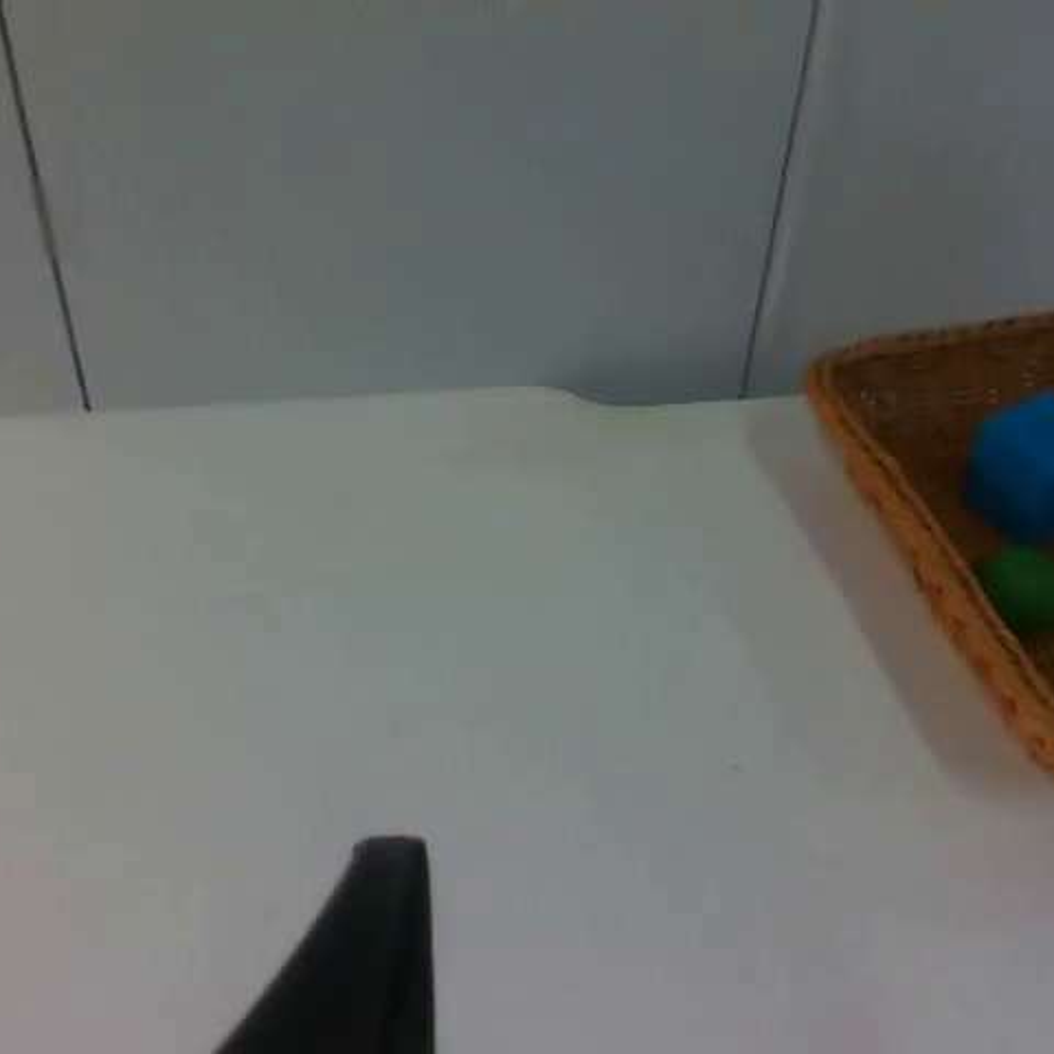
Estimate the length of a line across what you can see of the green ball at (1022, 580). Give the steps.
Real size ≈ 4.4 cm
Edges: (1000, 547), (1053, 627)
Size in pixels = √((1053 - 1000)² + (627 - 547)²) = 96 px
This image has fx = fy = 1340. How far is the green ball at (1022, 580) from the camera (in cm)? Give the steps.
Depth = focal length · real size / size in pixels = 1340 · 4.4 / 96 = 61.4 cm
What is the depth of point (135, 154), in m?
0.685
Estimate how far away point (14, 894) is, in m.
0.535
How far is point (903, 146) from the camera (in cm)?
74.0
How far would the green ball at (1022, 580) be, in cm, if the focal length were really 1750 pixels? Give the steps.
Depth = focal length · real size / size in pixels = 1750 · 4.4 / 96 = 80.2 cm
